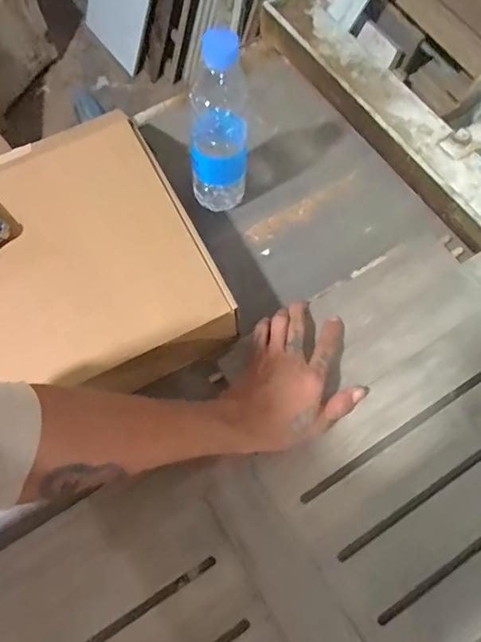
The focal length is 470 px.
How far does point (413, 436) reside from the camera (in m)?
0.465

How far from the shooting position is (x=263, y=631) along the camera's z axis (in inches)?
16.04

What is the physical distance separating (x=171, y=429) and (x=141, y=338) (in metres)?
0.090

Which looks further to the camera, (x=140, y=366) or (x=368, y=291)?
(x=368, y=291)

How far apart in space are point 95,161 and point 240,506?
1.250 feet

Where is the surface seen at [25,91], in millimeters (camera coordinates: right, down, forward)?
(-797, -850, 1735)

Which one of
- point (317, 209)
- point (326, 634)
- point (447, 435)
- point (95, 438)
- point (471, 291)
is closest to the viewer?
point (95, 438)

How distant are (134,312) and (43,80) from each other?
1.712 metres

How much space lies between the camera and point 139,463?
1.188ft

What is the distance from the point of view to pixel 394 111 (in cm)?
61.4

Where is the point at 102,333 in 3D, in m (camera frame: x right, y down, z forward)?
(-0.127, 0.011, 0.431)

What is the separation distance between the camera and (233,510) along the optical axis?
0.440 metres

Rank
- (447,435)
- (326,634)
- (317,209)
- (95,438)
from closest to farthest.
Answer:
(95,438), (326,634), (447,435), (317,209)

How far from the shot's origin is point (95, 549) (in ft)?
1.423

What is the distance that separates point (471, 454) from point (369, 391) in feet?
0.366

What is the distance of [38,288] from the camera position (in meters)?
0.445

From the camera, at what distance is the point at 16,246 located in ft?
1.531

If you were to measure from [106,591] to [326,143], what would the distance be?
22.30 inches

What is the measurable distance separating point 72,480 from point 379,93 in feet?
1.955

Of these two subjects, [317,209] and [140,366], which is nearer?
[140,366]

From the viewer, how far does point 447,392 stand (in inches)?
18.92

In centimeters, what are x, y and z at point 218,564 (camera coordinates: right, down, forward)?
(-2.0, 22.2, 42.6)

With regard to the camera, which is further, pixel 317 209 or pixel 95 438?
pixel 317 209
